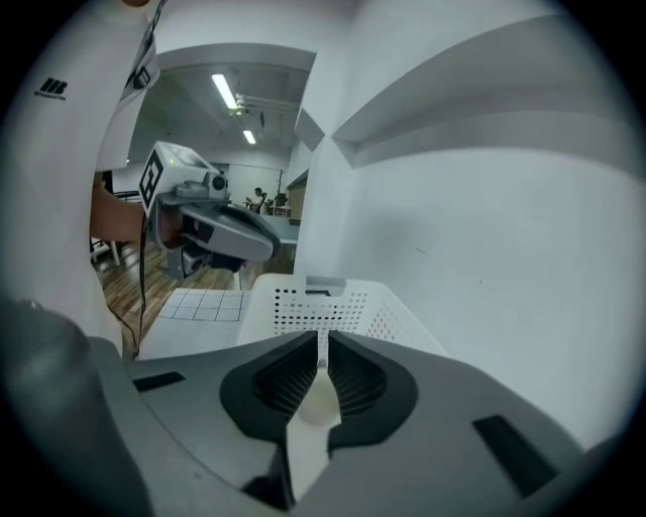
Of point (196, 285) and point (283, 188), the more distant from the viewpoint is point (283, 188).
The estimated depth of point (412, 132) from the camera is 14.9in.
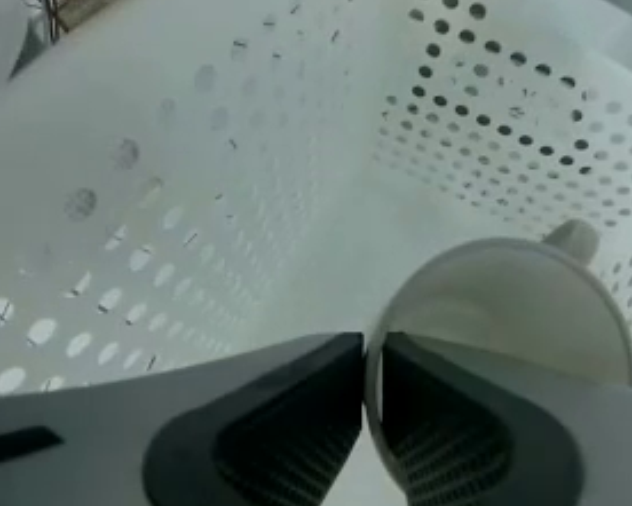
Of point (479, 333) and point (509, 106), the more distant from the viewpoint is point (509, 106).
The estimated depth of point (495, 312) from the camera is 5.0in.
